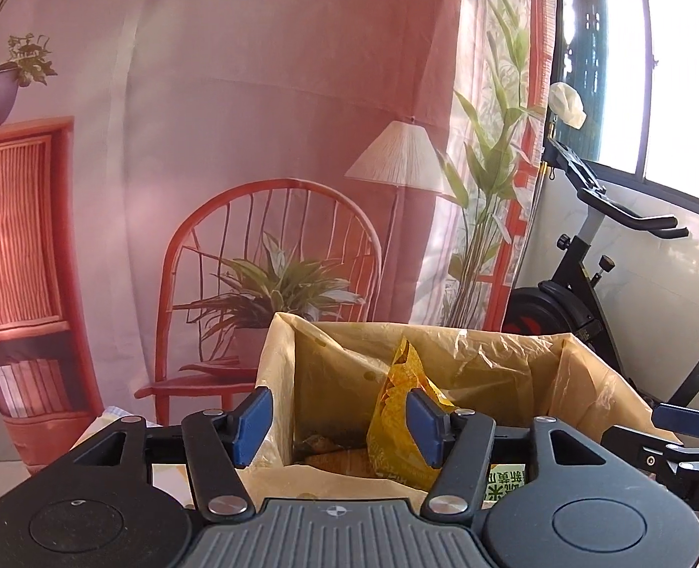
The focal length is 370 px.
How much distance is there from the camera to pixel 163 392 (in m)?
0.57

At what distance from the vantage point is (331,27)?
0.49 m

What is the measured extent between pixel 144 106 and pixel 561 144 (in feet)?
3.94

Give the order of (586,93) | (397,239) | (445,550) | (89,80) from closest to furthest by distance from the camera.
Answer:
(445,550) < (89,80) < (397,239) < (586,93)

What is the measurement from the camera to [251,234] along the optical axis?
1.818 ft

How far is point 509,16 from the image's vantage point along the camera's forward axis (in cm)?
66.6

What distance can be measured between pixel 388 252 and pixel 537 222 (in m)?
1.06

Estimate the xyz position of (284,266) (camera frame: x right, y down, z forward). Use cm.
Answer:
(-10.6, -3.0, 60.4)

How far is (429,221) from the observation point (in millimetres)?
745

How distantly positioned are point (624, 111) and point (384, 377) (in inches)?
64.97

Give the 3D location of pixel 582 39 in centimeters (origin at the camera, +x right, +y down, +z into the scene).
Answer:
(112.9, -120.2, 124.6)

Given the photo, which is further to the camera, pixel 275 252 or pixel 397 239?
pixel 397 239

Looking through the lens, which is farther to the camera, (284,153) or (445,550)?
(284,153)

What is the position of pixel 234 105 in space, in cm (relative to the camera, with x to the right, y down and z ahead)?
(-16.0, -25.5, 46.6)

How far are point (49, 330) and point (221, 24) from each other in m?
0.50

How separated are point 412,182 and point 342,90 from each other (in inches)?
8.87

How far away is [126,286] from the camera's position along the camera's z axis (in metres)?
0.47

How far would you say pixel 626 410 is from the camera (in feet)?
0.77

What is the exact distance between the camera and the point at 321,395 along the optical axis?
32.7cm

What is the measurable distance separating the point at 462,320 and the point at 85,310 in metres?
0.84

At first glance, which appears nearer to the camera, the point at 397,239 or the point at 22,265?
the point at 22,265

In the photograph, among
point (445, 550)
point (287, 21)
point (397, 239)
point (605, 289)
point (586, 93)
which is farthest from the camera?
point (586, 93)

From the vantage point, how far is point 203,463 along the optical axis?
70mm
